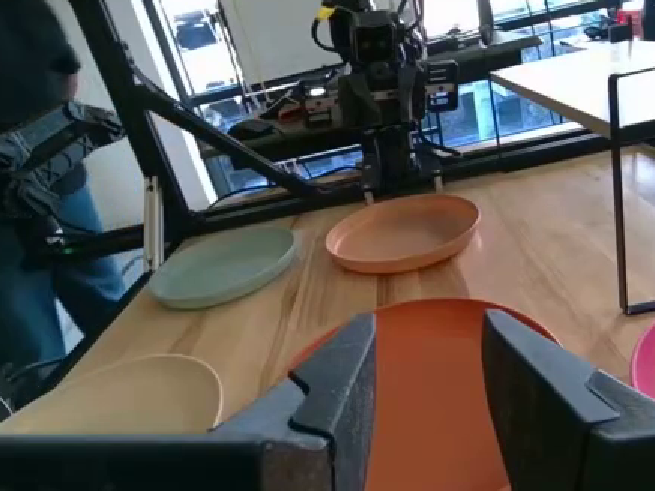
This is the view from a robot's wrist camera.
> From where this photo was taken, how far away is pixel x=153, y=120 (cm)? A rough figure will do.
76 centimeters.
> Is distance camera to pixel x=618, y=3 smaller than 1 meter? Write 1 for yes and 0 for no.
0
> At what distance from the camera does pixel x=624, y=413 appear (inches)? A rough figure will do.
2 inches.
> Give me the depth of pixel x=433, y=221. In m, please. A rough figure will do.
0.61 meters.
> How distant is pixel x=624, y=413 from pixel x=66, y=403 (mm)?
472 millimeters.
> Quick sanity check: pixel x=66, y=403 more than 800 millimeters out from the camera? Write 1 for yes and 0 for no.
0
